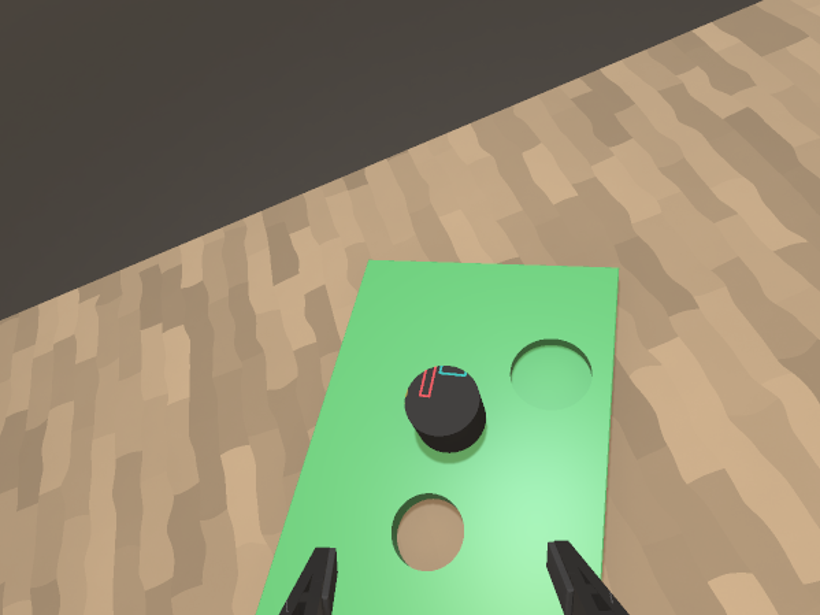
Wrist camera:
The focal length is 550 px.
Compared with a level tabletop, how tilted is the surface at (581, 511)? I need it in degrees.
0 deg.
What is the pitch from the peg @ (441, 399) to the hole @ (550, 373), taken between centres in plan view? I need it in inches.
2 in.
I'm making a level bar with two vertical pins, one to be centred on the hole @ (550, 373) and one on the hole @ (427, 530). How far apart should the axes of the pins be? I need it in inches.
4 in.
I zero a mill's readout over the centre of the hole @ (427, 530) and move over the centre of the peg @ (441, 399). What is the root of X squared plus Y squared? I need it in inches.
2 in.
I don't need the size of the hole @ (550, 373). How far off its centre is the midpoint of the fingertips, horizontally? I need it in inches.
4 in.
